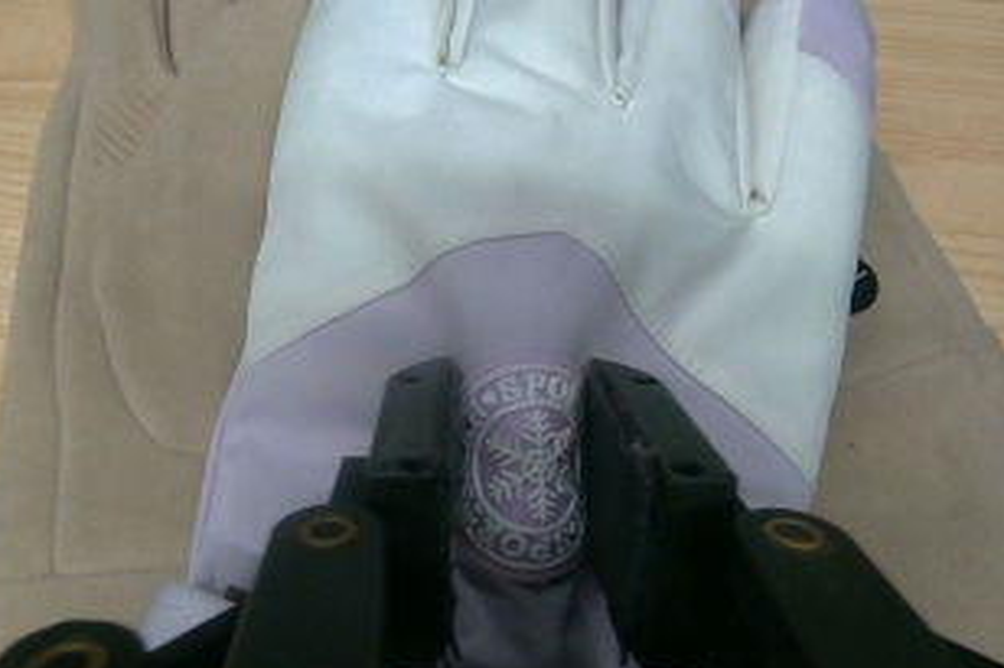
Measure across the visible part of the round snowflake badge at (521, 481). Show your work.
Actual size ≈ 3.1 cm
Opposite edges: (521, 366), (521, 578)
Size in the image = 578 − 366 = 212 px
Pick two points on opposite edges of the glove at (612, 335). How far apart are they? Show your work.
Actual size ≈ 9.7 cm
Opposite edges: (258, 261), (835, 382)
Size in the image = √((835 − 258)² + (382 − 261)²) = 590 px
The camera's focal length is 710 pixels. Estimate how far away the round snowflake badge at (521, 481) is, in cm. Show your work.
Distance from the camera = focal length × actual size ÷ size in the image = 710 × 3.1 ÷ 212 = 10.4 cm
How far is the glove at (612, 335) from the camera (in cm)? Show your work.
Distance from the camera = focal length × actual size ÷ size in the image = 710 × 9.7 ÷ 590 = 11.7 cm
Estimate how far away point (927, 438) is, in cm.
13.5
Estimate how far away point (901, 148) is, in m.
0.173
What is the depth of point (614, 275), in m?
0.111
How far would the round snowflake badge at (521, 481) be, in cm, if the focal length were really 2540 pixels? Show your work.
Distance from the camera = focal length × actual size ÷ size in the image = 2540 × 3.1 ÷ 212 = 37.1 cm
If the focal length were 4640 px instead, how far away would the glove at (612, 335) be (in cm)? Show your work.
Distance from the camera = focal length × actual size ÷ size in the image = 4640 × 9.7 ÷ 590 = 76.3 cm
